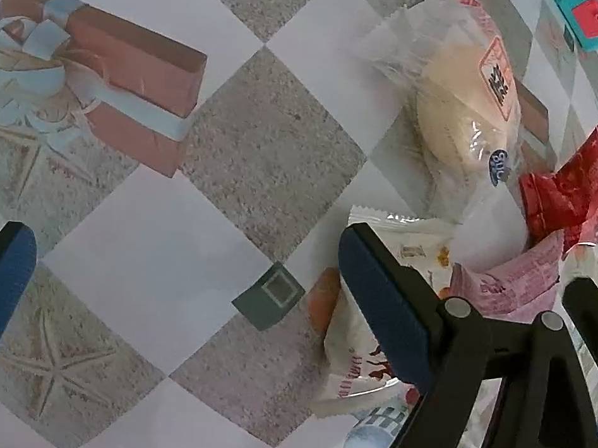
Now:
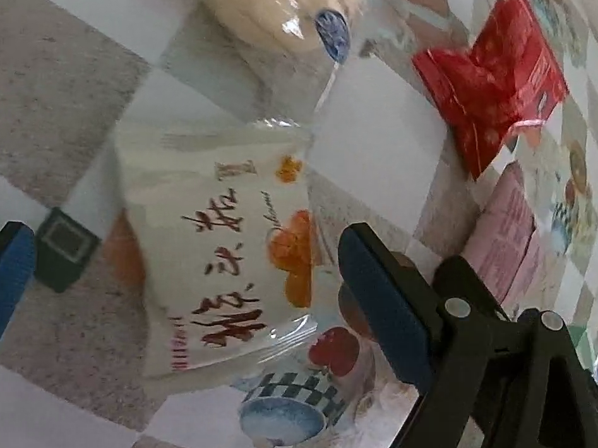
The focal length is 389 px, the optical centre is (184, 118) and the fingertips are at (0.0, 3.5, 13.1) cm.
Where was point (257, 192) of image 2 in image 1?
[425, 270]
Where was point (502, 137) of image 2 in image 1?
[565, 251]
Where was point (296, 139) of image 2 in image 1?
[449, 234]
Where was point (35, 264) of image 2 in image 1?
[249, 306]
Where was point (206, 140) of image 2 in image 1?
[402, 227]
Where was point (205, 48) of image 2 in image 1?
[401, 149]
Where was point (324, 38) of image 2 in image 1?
[491, 168]
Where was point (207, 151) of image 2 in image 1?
[398, 235]
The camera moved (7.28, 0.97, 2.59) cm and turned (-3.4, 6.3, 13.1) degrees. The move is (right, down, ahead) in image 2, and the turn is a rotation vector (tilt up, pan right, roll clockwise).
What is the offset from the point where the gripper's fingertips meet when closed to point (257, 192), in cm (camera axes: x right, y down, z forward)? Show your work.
In image 1: (425, 270)
Lens distortion: too large to triangulate
Depth ≈ 11.7 cm
Right of the camera = (x - centre x) · depth / focal length = (257 - 184) · 11.7 / 389 = 2.2 cm
Down from the camera = (y - centre y) · depth / focal length = (192 - 118) · 11.7 / 389 = 2.2 cm
From the fingertips = (right, down, depth) - fingertips = (2.2, 2.2, 11.7) - (0.0, 3.5, 13.1) = (2.2, -1.3, -1.4) cm
Would closing now pinch that exact spot? maybe
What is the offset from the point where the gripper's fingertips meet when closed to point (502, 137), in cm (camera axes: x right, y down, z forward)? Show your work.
In image 1: (565, 251)
Lens distortion: too large to triangulate
Depth ≈ 13.4 cm
Right of the camera ≈ 14.6 cm
Down from the camera ≈ 0.9 cm
From the fingertips = (right, down, depth) - fingertips = (14.6, 0.9, 13.4) - (0.0, 3.5, 13.1) = (14.6, -2.6, 0.3) cm
Would closing now pinch that exact spot? no
